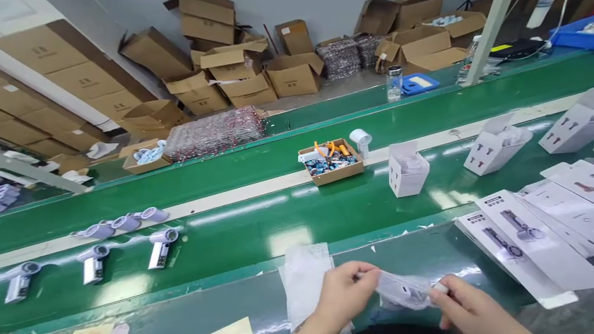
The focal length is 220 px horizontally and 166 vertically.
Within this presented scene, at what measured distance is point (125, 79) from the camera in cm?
298.1

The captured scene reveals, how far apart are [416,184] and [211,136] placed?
94.3cm

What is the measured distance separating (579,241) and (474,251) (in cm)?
20.0

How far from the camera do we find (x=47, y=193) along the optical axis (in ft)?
4.287

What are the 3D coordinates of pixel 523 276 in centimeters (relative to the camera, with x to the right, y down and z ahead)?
(47.2, 30.4, 39.3)

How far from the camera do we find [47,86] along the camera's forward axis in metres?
2.504

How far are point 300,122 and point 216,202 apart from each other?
2.095 feet

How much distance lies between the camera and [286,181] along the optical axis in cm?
87.6

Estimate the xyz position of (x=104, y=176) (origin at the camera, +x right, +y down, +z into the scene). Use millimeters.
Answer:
(-1059, 73, 1375)

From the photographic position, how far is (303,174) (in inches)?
35.14

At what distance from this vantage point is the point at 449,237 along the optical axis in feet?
1.780

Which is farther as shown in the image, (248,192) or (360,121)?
(360,121)

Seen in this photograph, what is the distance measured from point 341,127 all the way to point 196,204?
0.832m

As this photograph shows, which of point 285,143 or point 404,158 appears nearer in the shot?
point 404,158

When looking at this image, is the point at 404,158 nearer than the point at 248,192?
Yes

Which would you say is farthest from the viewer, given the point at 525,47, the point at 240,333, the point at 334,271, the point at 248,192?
the point at 525,47

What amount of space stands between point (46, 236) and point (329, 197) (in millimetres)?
1303

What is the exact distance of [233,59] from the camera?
254.6cm

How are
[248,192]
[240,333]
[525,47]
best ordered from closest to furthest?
1. [240,333]
2. [248,192]
3. [525,47]

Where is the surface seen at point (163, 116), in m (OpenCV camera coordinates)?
(-1.306, -0.654, 2.416)

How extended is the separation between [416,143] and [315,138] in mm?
676

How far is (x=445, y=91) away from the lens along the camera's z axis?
3.549ft

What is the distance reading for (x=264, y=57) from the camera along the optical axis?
2.963 m
